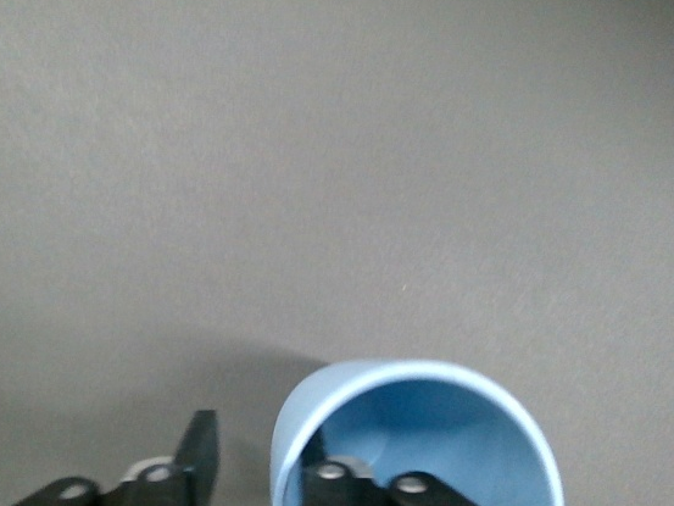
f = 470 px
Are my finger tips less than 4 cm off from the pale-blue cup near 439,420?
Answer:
No.
